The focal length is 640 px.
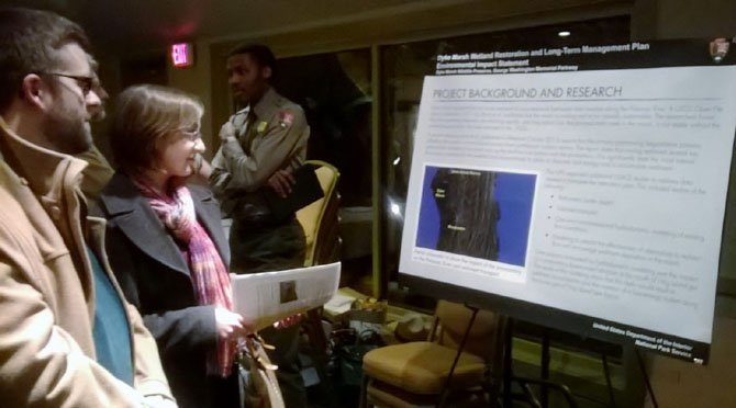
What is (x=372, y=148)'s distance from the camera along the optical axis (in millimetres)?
3637

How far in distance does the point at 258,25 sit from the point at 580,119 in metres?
2.81

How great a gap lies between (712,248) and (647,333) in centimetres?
22

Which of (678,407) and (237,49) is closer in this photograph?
(678,407)

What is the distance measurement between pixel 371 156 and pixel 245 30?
45.8 inches

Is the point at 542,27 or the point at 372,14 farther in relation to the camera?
the point at 372,14

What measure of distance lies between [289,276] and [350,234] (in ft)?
7.92

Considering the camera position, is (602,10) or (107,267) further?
(602,10)

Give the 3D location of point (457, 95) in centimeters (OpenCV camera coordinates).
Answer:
(24, -29, 169)

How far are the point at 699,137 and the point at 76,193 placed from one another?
1.17 meters

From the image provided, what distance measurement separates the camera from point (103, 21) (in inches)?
162

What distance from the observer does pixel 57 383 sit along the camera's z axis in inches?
33.6

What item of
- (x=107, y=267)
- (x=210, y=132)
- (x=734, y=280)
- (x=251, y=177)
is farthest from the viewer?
(x=210, y=132)

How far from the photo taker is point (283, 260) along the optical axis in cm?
257

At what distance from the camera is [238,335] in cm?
150

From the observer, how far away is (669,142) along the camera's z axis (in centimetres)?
131

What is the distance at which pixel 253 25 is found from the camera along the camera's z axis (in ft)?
12.7

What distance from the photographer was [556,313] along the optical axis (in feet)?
4.80

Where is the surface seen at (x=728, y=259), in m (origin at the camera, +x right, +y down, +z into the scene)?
(1.18, 0.18, 2.08)

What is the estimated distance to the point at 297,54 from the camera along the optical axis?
3.97 meters

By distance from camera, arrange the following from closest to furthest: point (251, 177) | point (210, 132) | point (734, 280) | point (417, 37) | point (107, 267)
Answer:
point (107, 267) < point (734, 280) < point (251, 177) < point (417, 37) < point (210, 132)

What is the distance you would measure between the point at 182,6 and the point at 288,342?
2.12 meters

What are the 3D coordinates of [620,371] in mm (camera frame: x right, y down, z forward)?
(1071, 712, 2701)
